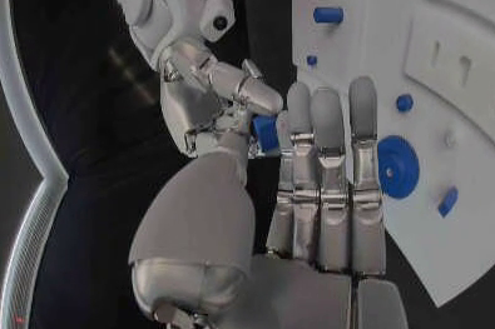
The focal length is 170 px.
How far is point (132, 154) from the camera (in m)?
1.118
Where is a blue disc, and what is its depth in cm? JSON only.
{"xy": [399, 161], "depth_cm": 14.8}
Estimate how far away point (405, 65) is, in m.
0.122
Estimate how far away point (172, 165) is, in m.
0.997
